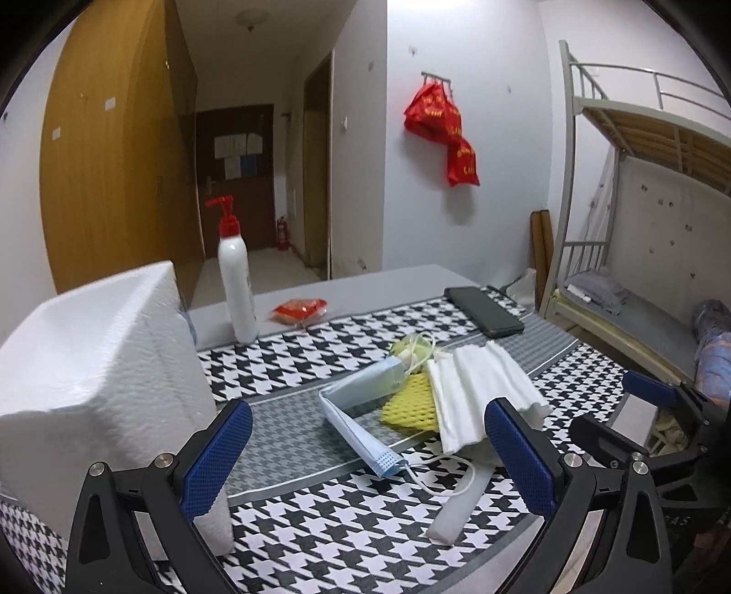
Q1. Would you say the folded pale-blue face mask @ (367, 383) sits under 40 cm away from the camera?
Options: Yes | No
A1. Yes

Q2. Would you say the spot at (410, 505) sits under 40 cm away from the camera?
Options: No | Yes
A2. Yes

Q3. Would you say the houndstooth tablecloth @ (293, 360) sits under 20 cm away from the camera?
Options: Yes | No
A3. No

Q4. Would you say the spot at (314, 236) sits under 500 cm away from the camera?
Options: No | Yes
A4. Yes

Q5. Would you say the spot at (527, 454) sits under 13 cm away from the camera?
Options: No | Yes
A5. Yes

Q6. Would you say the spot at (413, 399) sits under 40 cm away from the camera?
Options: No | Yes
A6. Yes

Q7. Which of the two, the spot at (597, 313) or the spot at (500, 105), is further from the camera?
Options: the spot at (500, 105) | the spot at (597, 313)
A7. the spot at (500, 105)

